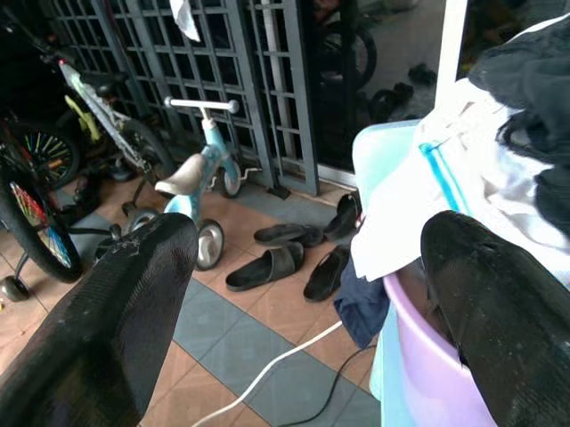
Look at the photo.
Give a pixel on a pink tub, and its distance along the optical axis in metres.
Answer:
(427, 357), 0.318 meters
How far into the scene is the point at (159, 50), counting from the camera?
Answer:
1.452 meters.
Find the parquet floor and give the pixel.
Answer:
I can't tell, because I don't see any parquet floor.
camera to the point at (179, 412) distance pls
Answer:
Estimated at 0.901 meters.
